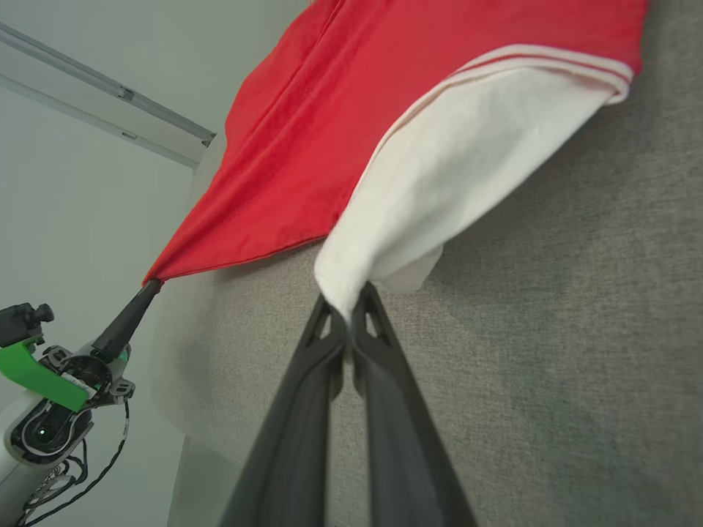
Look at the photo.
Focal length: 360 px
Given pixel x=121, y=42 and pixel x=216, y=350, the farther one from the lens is pixel x=121, y=42.
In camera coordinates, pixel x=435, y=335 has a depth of 18 centimeters.
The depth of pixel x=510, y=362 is 15 centimeters.
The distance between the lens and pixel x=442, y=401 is 18 centimeters.
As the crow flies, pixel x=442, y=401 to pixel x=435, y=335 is 3 centimeters.
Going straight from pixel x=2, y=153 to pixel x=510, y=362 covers 112 centimeters.
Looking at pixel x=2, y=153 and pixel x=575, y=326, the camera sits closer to pixel x=575, y=326.
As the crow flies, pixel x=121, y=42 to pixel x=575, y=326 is 108 centimeters.
